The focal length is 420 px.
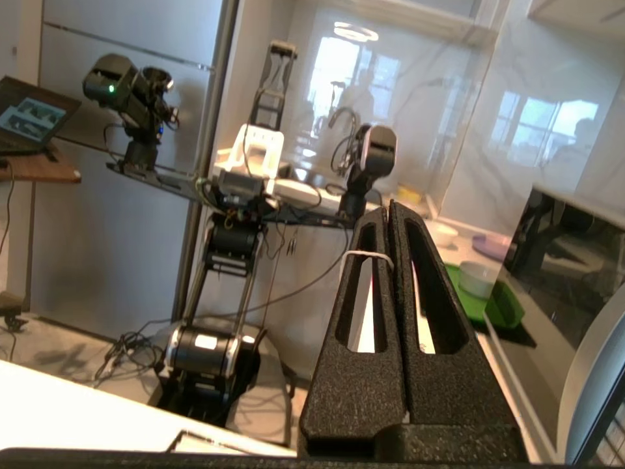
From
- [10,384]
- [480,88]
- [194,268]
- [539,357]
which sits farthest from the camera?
[194,268]

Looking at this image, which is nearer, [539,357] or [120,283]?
[539,357]

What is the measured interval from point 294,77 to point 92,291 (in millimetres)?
1177

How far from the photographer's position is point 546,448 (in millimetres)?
463

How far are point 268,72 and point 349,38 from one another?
0.61 metres

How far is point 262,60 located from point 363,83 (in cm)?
44.4

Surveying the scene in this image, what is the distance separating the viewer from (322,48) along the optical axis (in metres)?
1.79

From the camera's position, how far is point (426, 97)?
1.76m

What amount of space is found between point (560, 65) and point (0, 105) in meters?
1.71

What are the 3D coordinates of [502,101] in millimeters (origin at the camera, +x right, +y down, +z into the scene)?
(597, -417, 1262)

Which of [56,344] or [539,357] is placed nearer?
[539,357]

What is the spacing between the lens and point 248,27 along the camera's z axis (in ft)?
4.78

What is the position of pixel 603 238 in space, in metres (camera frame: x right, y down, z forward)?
(0.316, 0.004, 0.424)

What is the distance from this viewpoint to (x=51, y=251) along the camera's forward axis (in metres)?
1.68

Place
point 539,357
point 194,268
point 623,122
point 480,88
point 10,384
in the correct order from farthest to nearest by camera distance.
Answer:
1. point 194,268
2. point 480,88
3. point 623,122
4. point 539,357
5. point 10,384

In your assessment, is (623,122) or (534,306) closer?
(534,306)

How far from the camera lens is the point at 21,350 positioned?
64.51 inches

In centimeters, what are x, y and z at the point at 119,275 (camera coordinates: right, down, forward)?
(-70.7, 15.1, 163.6)

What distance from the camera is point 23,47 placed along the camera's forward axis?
5.035ft

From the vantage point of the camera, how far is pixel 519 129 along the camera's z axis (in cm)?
127.1

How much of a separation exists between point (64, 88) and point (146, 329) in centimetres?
87.0

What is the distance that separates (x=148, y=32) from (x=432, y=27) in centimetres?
103.9

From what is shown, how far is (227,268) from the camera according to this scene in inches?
49.65
